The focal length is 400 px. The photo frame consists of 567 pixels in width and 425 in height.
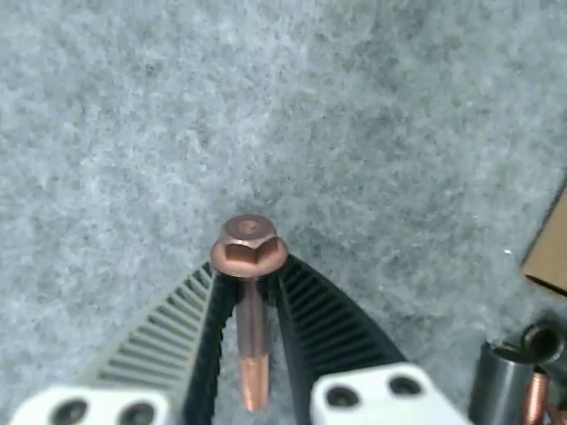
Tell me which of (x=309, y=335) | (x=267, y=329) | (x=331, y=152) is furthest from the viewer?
(x=331, y=152)

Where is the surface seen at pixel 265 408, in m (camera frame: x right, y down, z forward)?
(-0.006, 0.069, 0.142)

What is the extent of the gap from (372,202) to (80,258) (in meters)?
0.100

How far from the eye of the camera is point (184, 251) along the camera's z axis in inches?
5.27

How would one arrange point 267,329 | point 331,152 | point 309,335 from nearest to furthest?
1. point 309,335
2. point 267,329
3. point 331,152

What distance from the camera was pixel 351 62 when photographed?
0.456 feet

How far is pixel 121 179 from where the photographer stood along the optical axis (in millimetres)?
129

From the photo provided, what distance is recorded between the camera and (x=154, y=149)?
130mm

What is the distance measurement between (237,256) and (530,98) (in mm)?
127

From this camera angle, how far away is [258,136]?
0.135 metres

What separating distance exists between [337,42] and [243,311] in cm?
9.5

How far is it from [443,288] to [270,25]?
11.2cm

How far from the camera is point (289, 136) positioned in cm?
13.7

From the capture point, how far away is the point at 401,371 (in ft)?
0.253

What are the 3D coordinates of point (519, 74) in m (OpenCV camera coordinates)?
(0.089, -0.052, 0.150)

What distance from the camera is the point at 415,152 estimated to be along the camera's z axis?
145mm

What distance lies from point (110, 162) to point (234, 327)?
0.221 feet

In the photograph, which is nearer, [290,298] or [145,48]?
[290,298]

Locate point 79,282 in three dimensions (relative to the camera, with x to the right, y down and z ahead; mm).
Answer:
(-66, 22, 130)

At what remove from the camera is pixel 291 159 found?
13.7 cm

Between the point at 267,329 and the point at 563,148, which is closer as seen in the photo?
the point at 267,329

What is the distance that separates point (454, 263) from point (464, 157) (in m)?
0.040

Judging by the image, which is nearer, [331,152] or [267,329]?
[267,329]
